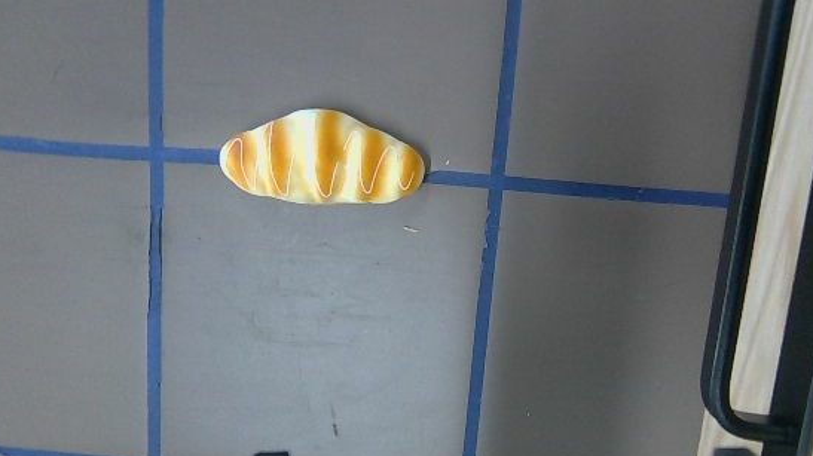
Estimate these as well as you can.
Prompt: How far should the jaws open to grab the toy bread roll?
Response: approximately 2.5 inches

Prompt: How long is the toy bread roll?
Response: approximately 5.5 inches

